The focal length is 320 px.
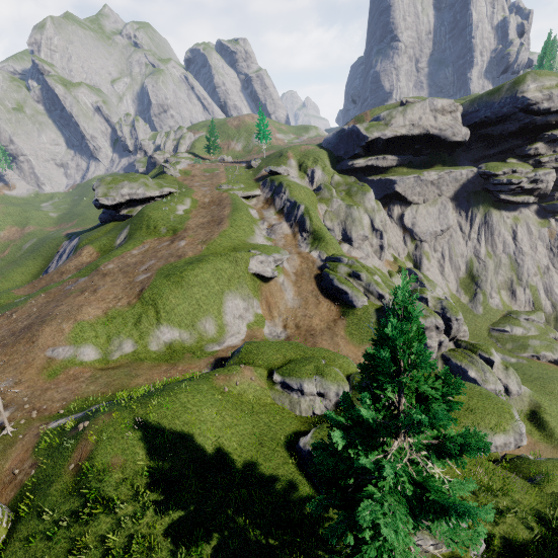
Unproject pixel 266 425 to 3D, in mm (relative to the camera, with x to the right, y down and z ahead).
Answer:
(-792, 8992, 20386)

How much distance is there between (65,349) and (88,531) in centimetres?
1721

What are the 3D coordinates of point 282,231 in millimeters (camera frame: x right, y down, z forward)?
(362, -7082, 47373)

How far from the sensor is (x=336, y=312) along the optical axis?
36.7 meters

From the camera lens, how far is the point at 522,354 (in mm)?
52236

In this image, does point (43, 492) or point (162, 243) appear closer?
point (43, 492)

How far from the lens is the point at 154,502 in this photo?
1485 cm

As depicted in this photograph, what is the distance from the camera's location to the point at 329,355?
81.3ft

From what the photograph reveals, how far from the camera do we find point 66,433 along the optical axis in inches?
727

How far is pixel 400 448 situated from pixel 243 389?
13.9 m

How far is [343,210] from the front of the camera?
186 ft

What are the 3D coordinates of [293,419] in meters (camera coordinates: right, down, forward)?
(0.88, 9.14, 21.66)

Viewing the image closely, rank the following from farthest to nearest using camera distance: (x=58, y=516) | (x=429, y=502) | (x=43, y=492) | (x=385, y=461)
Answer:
(x=43, y=492) > (x=58, y=516) > (x=429, y=502) > (x=385, y=461)

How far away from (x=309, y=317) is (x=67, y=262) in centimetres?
3475

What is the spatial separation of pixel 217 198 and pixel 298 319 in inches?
1057

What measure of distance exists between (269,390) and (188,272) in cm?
1536

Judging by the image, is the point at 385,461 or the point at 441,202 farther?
the point at 441,202

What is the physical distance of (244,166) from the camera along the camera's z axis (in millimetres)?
69475

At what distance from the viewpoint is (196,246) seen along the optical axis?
3884 centimetres

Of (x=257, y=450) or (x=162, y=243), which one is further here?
(x=162, y=243)

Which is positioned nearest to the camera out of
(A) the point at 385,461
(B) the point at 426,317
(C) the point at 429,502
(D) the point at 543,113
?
(A) the point at 385,461

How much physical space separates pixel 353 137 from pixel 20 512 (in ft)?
222

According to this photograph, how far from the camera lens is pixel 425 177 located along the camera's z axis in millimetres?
61781
